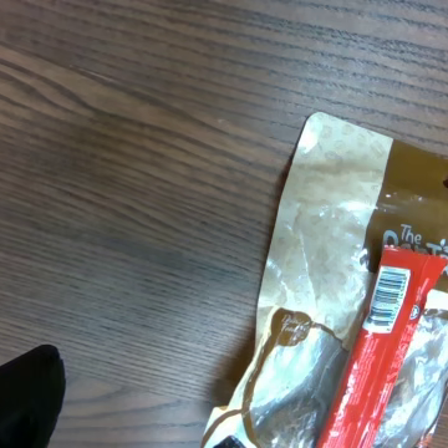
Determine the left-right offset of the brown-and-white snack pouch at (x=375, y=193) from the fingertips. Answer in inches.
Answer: 2.0 inches to the right
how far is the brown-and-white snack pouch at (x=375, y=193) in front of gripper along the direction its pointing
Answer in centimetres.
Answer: 11.5 centimetres
